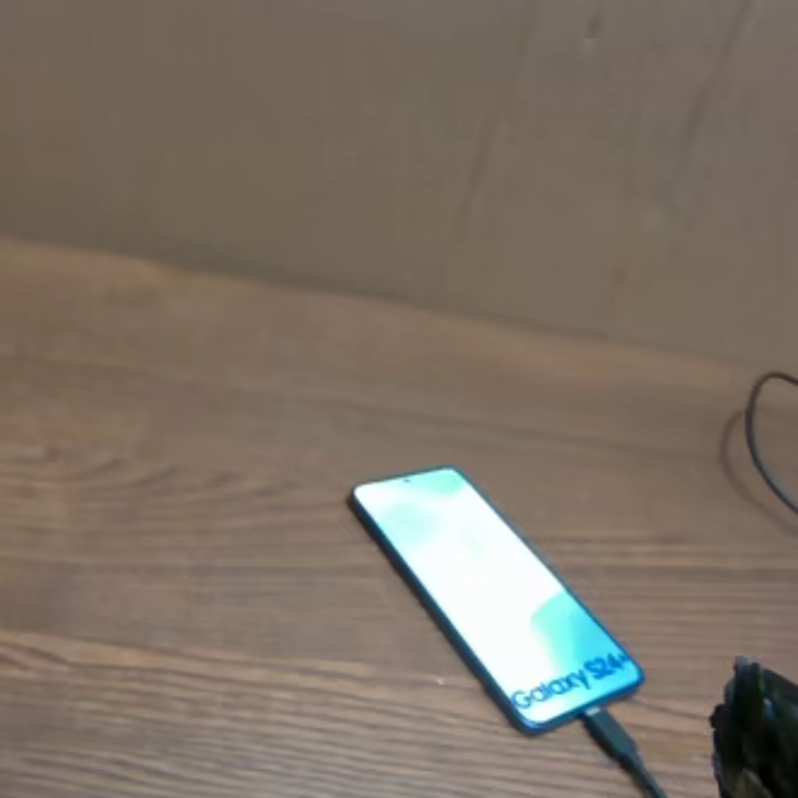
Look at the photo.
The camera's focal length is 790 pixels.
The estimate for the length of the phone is 15 cm.
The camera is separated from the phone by 35 cm.
